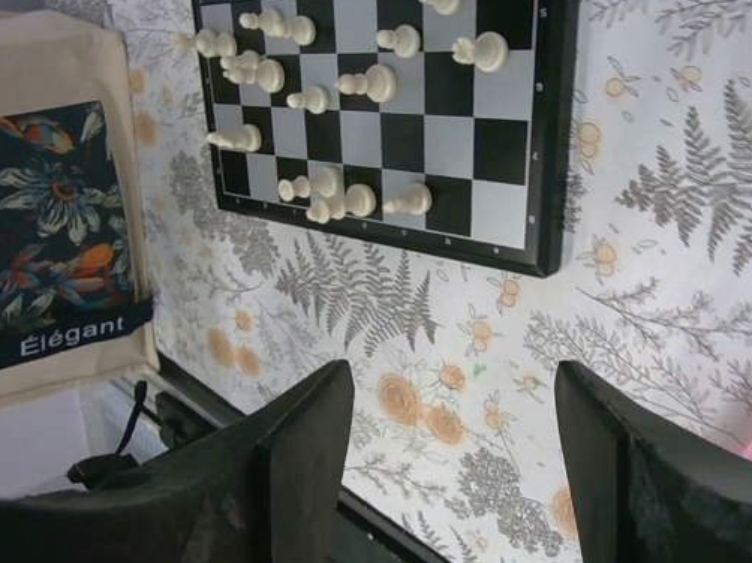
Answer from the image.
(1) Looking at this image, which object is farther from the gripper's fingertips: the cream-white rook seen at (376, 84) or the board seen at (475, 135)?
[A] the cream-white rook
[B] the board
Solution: [A]
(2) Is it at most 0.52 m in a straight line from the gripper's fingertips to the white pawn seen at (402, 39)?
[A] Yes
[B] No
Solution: [A]
